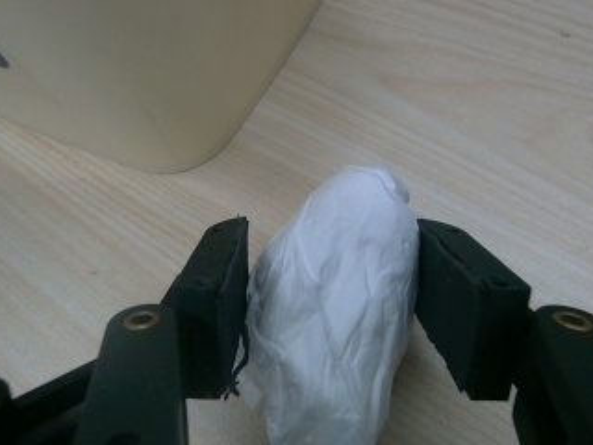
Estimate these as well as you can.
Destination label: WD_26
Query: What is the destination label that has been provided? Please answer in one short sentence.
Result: The destination label is WD_26.
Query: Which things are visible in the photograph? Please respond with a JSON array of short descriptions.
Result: ["black gripper fingers", "wrinkled white item", "beige object with a rounded corner", "light wood-grain surface"]
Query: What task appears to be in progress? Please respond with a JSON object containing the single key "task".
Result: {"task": "grasping a wrinkled white item with a gripper"}
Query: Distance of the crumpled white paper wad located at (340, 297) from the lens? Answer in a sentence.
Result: It's 0.080 metres away.
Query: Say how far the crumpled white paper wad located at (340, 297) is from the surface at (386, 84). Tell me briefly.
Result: Somewhere around 0.106 metres.
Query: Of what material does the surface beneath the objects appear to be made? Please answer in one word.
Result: Wood
